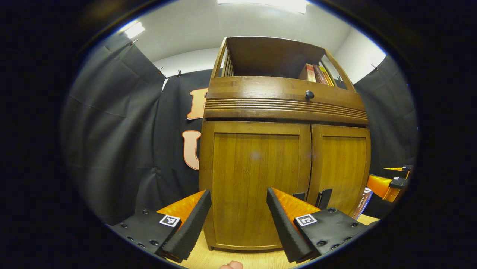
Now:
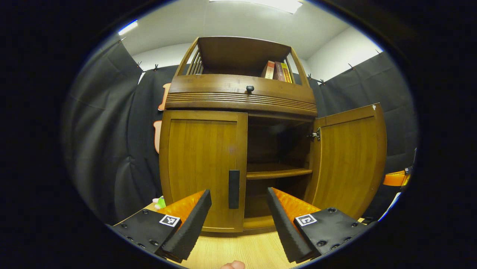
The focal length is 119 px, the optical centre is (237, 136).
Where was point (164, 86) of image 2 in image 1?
[192, 92]
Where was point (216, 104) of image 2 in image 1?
[273, 114]
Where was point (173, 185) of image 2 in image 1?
[216, 210]
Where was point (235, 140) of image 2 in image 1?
[298, 158]
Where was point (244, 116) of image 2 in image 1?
[306, 129]
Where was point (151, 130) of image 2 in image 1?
[180, 140]
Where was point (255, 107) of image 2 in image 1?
[316, 117]
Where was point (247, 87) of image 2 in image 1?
[306, 93]
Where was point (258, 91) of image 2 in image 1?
[316, 98]
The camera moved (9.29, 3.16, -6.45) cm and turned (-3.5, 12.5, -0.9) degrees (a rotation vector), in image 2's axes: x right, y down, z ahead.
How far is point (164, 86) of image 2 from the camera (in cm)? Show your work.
In image 1: (192, 92)
Lens distortion: too large to triangulate
Depth ≈ 83.6 cm
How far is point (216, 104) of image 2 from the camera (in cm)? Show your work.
In image 1: (273, 114)
Lens distortion: too large to triangulate
Depth ≈ 35.1 cm
